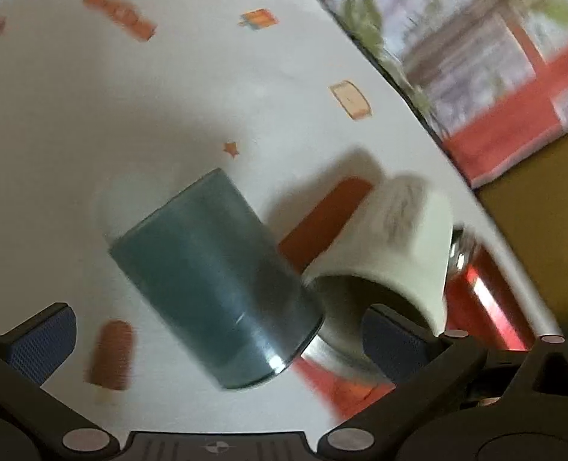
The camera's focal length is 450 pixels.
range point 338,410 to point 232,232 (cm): 15.0
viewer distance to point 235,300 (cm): 18.6
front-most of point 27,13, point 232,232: point 232,232
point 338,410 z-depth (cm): 26.8
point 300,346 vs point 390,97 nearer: point 300,346
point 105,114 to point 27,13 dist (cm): 9.7
